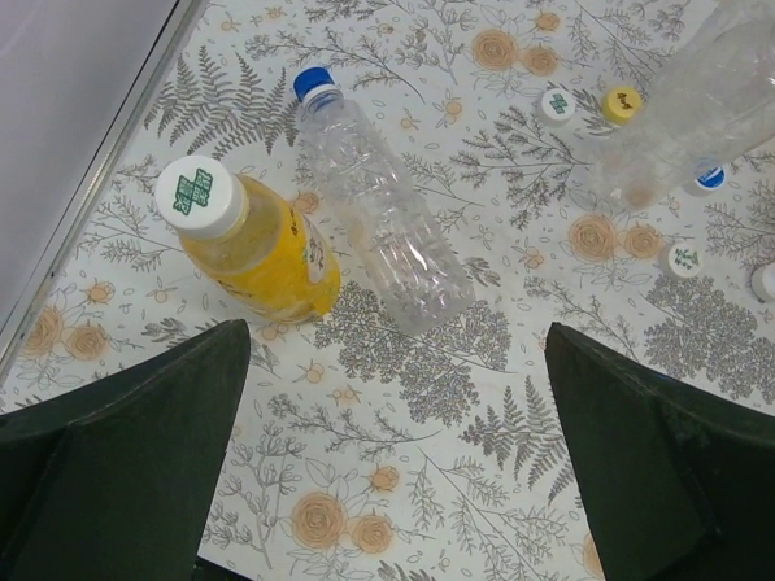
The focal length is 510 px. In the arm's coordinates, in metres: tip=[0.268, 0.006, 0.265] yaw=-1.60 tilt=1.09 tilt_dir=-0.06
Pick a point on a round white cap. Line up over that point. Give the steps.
Round white cap: at (558, 104)
Spot straight below the gripper: (378, 364)
Offset right in the image ≈ 0.146 m
Offset up in the image ≈ 0.215 m
Image right, in the arm's axes = (cos(yaw), sin(yaw)) = (cos(-1.60), sin(-1.60)) = (-0.029, -1.000)
Image up, in the arm's axes = (-sin(yaw), cos(yaw)) = (1.000, -0.029)
Move = offset right × image right + offset up × image up = 0.146 × (-0.029, -1.000) + 0.215 × (1.000, -0.029) = (0.211, -0.152) m
New position = tip + move = (0.268, 0.006) + (0.211, -0.152) = (0.479, -0.146) m
Distance to move = √(0.211² + (-0.152)²) = 0.260 m
Lined up already (within 0.02 m)? 0.260 ≥ 0.02, so no
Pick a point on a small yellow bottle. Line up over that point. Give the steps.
Small yellow bottle: at (244, 236)
Spot straight below the gripper: (378, 364)
Offset right in the image ≈ -0.059 m
Offset up in the image ≈ 0.044 m
Image right, in the arm's axes = (cos(yaw), sin(yaw)) = (cos(-1.60), sin(-1.60)) = (-0.029, -1.000)
Image up, in the arm's axes = (-sin(yaw), cos(yaw)) = (1.000, -0.029)
Move = offset right × image right + offset up × image up = -0.059 × (-0.029, -1.000) + 0.044 × (1.000, -0.029) = (0.046, 0.058) m
New position = tip + move = (0.268, 0.006) + (0.046, 0.058) = (0.314, 0.064) m
Distance to move = √(0.046² + 0.058²) = 0.074 m
Lined up already (within 0.02 m)? 0.074 ≥ 0.02, so no
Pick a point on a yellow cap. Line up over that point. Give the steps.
Yellow cap: at (622, 101)
Spot straight below the gripper: (378, 364)
Offset right in the image ≈ 0.198 m
Offset up in the image ≈ 0.217 m
Image right, in the arm's axes = (cos(yaw), sin(yaw)) = (cos(-1.60), sin(-1.60)) = (-0.029, -1.000)
Image up, in the arm's axes = (-sin(yaw), cos(yaw)) = (1.000, -0.029)
Move = offset right × image right + offset up × image up = 0.198 × (-0.029, -1.000) + 0.217 × (1.000, -0.029) = (0.211, -0.204) m
New position = tip + move = (0.268, 0.006) + (0.211, -0.204) = (0.479, -0.198) m
Distance to move = √(0.211² + (-0.204)²) = 0.293 m
Lined up already (within 0.02 m)? 0.293 ≥ 0.02, so no
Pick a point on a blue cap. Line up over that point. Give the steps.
Blue cap: at (316, 75)
Spot straight below the gripper: (378, 364)
Offset right in the image ≈ -0.052 m
Offset up in the image ≈ 0.212 m
Image right, in the arm's axes = (cos(yaw), sin(yaw)) = (cos(-1.60), sin(-1.60)) = (-0.029, -1.000)
Image up, in the arm's axes = (-sin(yaw), cos(yaw)) = (1.000, -0.029)
Move = offset right × image right + offset up × image up = -0.052 × (-0.029, -1.000) + 0.212 × (1.000, -0.029) = (0.214, 0.046) m
New position = tip + move = (0.268, 0.006) + (0.214, 0.046) = (0.482, 0.052) m
Distance to move = √(0.214² + 0.046²) = 0.219 m
Lined up already (within 0.02 m)? 0.219 ≥ 0.02, so no
